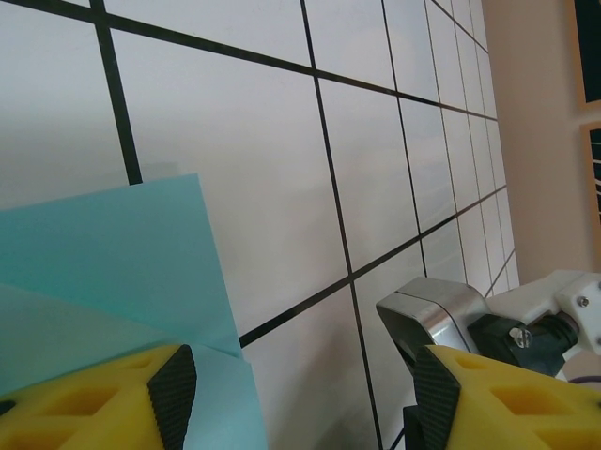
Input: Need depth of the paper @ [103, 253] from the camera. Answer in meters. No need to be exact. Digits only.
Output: 0.09
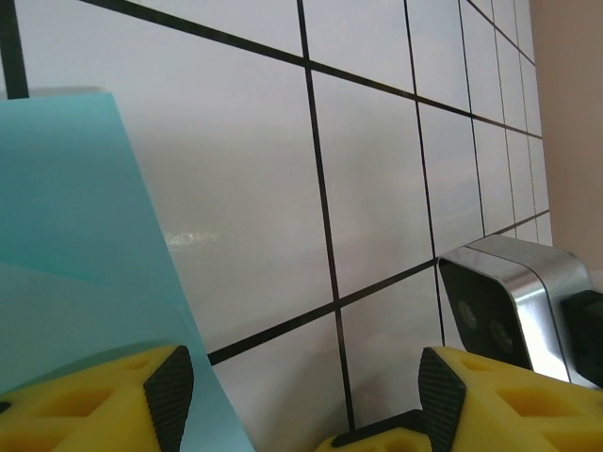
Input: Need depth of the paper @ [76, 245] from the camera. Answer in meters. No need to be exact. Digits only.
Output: 0.09
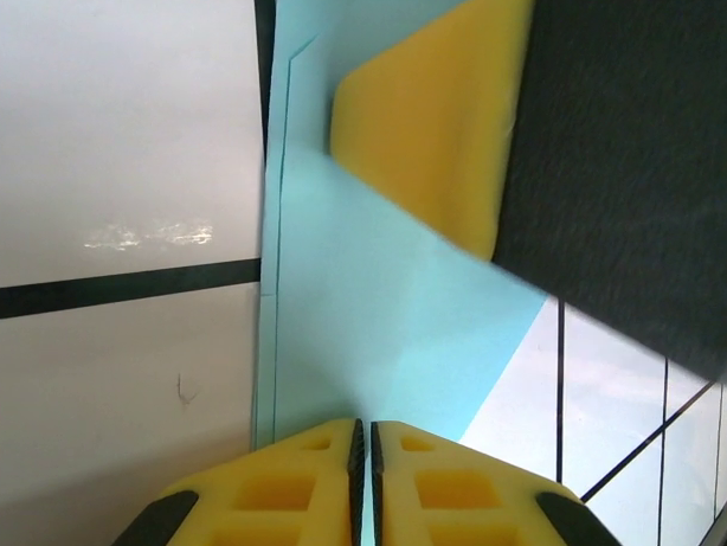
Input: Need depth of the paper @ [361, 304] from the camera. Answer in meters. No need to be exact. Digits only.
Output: 0.10
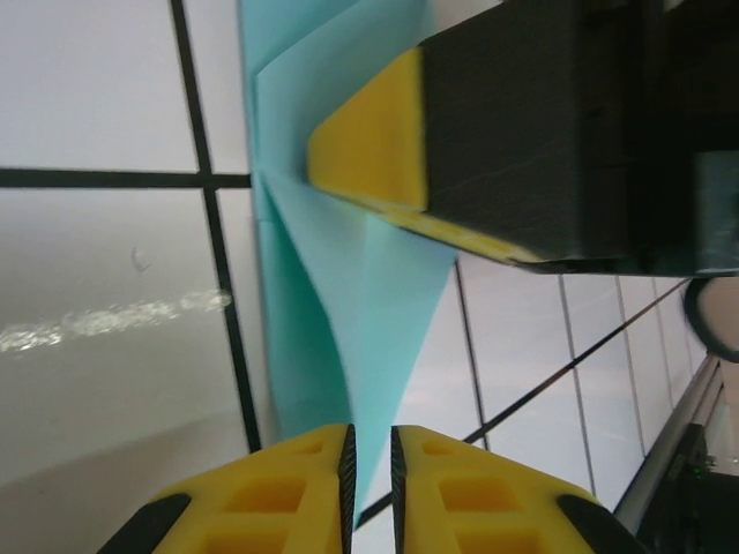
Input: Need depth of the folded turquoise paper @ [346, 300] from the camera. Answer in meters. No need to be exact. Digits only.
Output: 0.14
